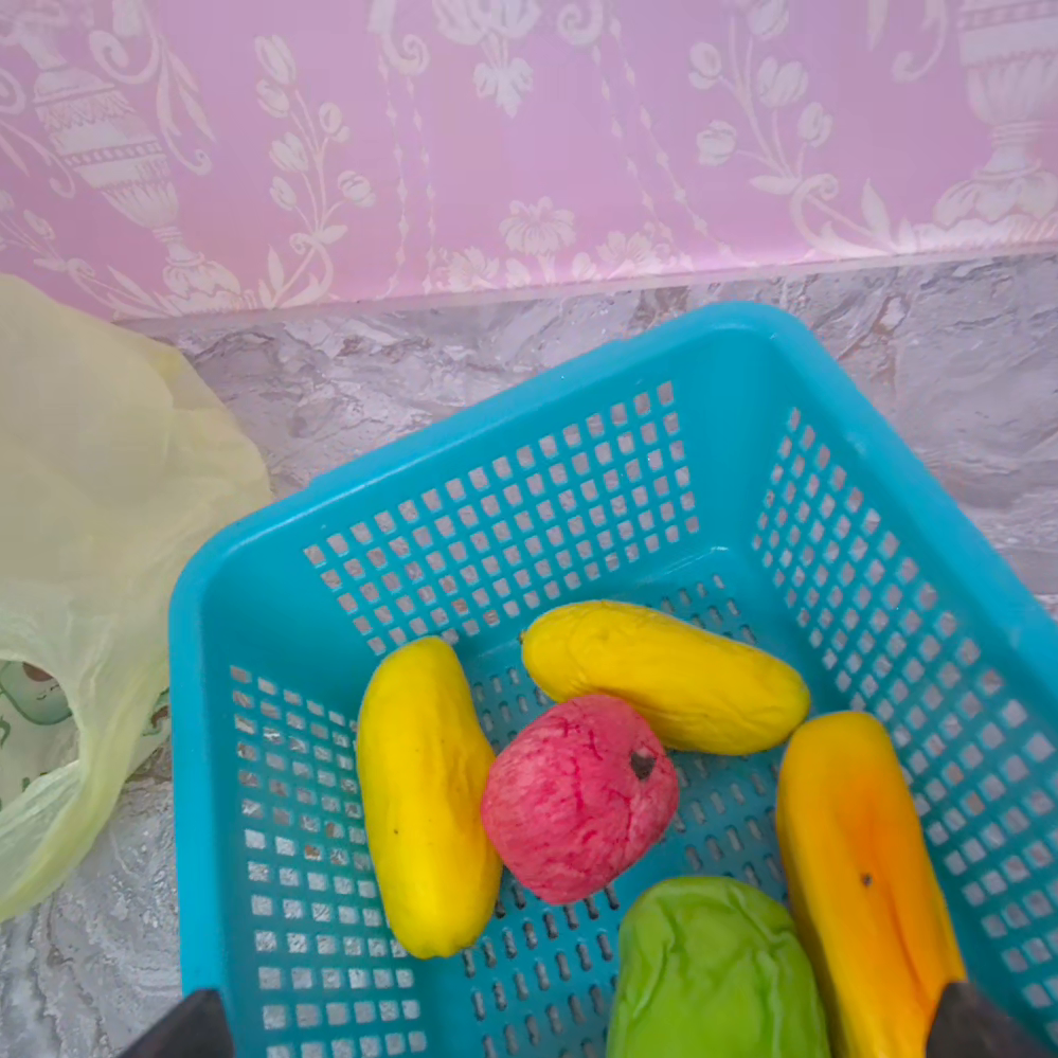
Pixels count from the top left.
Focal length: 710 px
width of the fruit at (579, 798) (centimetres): 7
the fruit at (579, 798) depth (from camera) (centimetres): 24
